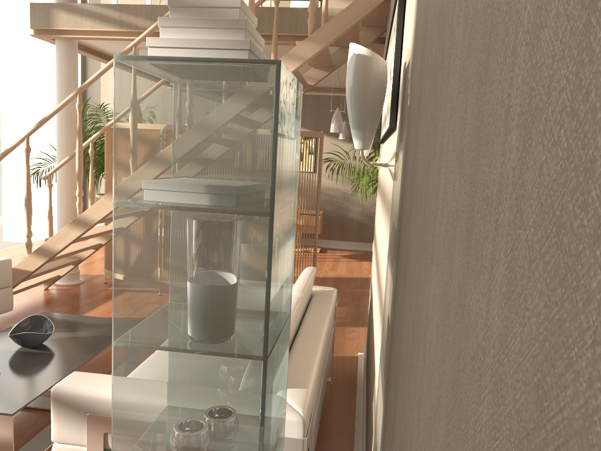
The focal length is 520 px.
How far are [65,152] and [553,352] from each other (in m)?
5.53

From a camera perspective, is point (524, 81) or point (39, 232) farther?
point (39, 232)

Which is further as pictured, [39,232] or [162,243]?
[39,232]

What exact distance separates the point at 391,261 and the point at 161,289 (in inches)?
23.8

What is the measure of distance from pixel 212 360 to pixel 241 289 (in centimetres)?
18

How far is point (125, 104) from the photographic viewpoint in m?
1.11

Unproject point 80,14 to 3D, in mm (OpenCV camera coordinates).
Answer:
(-2034, -1942, 4803)

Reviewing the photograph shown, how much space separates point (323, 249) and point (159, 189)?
23.0 feet

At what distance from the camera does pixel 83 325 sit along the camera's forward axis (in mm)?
3231

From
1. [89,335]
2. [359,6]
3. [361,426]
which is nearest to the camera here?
[361,426]

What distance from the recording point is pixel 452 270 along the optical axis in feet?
1.51

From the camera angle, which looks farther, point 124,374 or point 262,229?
point 124,374

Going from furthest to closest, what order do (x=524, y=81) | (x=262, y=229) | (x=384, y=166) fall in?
1. (x=384, y=166)
2. (x=262, y=229)
3. (x=524, y=81)

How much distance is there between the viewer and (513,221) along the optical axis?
0.28 meters

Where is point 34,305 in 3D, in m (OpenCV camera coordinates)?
(-2.32, 0.70, 4.55)

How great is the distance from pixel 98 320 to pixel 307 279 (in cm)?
144

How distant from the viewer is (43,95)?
7.46 metres

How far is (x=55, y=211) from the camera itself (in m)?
7.95

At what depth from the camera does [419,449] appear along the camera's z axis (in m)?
0.59

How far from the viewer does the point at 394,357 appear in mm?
1047

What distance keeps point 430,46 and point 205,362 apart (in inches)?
31.5

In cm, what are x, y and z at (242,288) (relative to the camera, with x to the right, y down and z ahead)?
(-13, 14, 113)

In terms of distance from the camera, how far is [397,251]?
1.19m
